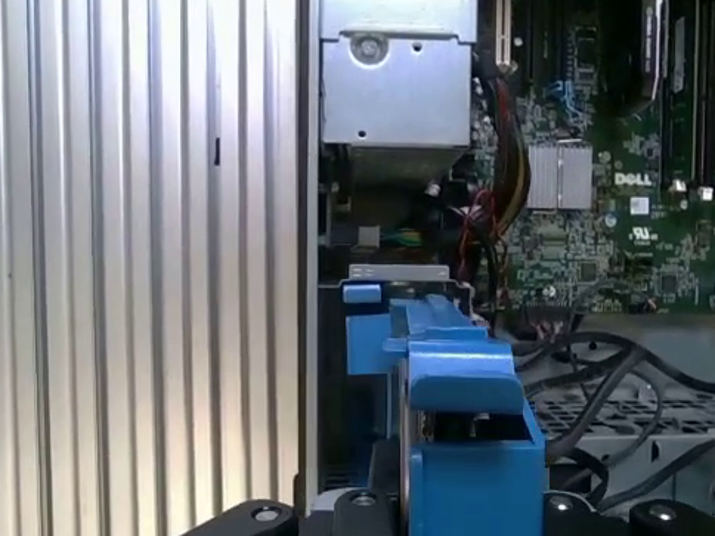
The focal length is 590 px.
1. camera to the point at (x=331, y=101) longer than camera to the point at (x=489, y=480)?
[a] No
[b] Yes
[b] Yes
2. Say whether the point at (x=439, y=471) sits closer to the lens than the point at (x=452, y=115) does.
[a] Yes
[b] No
[a] Yes
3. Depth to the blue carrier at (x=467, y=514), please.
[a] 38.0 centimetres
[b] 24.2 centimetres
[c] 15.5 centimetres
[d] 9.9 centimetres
[d] 9.9 centimetres
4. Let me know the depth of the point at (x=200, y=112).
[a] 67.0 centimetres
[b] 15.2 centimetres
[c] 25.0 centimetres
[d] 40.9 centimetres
[d] 40.9 centimetres
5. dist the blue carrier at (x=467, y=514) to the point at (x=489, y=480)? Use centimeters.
0.7 centimetres
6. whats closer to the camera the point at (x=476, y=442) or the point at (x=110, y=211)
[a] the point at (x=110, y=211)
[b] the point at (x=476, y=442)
[b] the point at (x=476, y=442)
